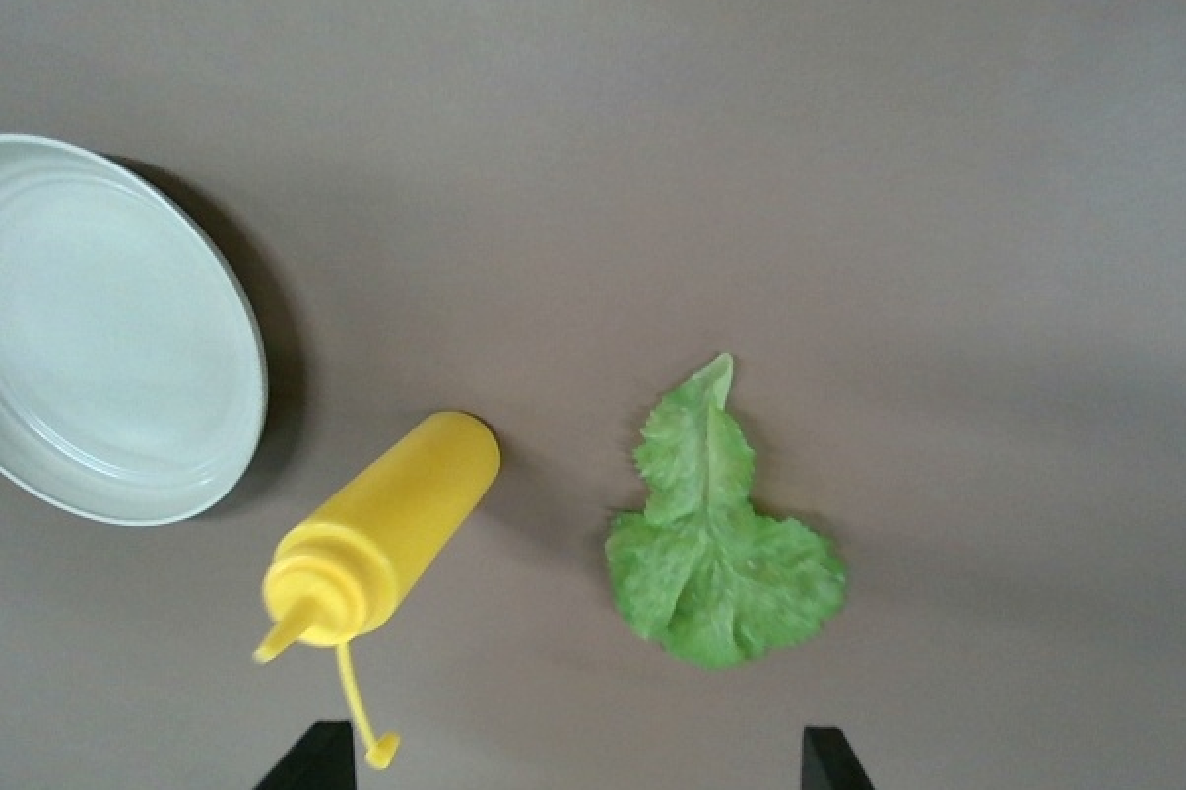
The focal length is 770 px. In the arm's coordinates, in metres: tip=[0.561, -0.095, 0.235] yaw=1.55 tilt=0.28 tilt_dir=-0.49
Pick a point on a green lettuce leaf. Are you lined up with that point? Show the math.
Green lettuce leaf: at (722, 552)
Where the gripper would land: (666, 426)
Offset right in the picture ≈ 0.028 m
Offset up in the picture ≈ -0.066 m
Picture right, in the arm's axes = (cos(yaw), sin(yaw)) = (cos(1.55), sin(1.55)) = (0.021, 1.000)
Picture up, in the arm's axes = (-sin(yaw), cos(yaw)) = (-1.000, 0.021)
Move = offset right × picture right + offset up × picture up = 0.028 × (0.021, 1.000) + (-0.066) × (-1.000, 0.021) = (0.067, 0.027) m
Goal = tip + move = (0.561, -0.095) + (0.067, 0.027) = (0.628, -0.068) m
Distance to move = √(0.067² + 0.027²) = 0.072 m
Lined up (within 0.02 m)? 0.072 ≥ 0.02, so no
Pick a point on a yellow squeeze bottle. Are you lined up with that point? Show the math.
Yellow squeeze bottle: at (383, 532)
Where the gripper would land: (666, 426)
Offset right in the picture ≈ -0.095 m
Offset up in the picture ≈ -0.007 m
Picture right, in the arm's axes = (cos(yaw), sin(yaw)) = (cos(1.55), sin(1.55)) = (0.021, 1.000)
Picture up, in the arm's axes = (-sin(yaw), cos(yaw)) = (-1.000, 0.021)
Move = offset right × picture right + offset up × picture up = -0.095 × (0.021, 1.000) + (-0.007) × (-1.000, 0.021) = (0.005, -0.095) m
Goal = tip + move = (0.561, -0.095) + (0.005, -0.095) = (0.566, -0.190) m
Distance to move = √(0.005² + (-0.095)²) = 0.095 m
Lined up (within 0.02 m)? 0.095 ≥ 0.02, so no
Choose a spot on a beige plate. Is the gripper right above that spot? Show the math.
Beige plate: at (109, 365)
Where the gripper would land: (666, 426)
Offset right in the picture ≈ -0.301 m
Offset up in the picture ≈ 0.024 m
Picture right, in the arm's axes = (cos(yaw), sin(yaw)) = (cos(1.55), sin(1.55)) = (0.021, 1.000)
Picture up, in the arm's axes = (-sin(yaw), cos(yaw)) = (-1.000, 0.021)
Move = offset right × picture right + offset up × picture up = -0.301 × (0.021, 1.000) + 0.024 × (-1.000, 0.021) = (-0.030, -0.300) m
Goal = tip + move = (0.561, -0.095) + (-0.030, -0.300) = (0.531, -0.395) m
Distance to move = √((-0.030)² + (-0.300)²) = 0.301 m
Lined up (within 0.02 m)? 0.301 ≥ 0.02, so no
